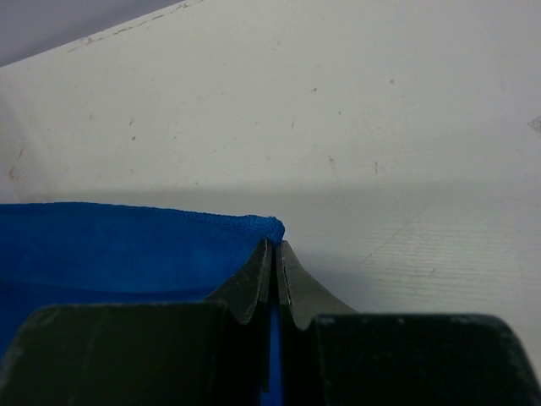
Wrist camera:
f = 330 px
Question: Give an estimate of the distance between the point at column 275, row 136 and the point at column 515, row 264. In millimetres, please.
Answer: 232

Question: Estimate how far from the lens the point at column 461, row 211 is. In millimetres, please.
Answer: 255

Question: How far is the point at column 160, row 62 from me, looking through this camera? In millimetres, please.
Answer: 447

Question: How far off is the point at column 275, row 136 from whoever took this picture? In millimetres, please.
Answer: 342

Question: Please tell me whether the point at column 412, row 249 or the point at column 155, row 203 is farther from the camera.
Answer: point at column 155, row 203

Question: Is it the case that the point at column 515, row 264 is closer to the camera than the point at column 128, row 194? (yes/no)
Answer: yes

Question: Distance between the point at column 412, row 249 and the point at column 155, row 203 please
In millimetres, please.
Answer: 282

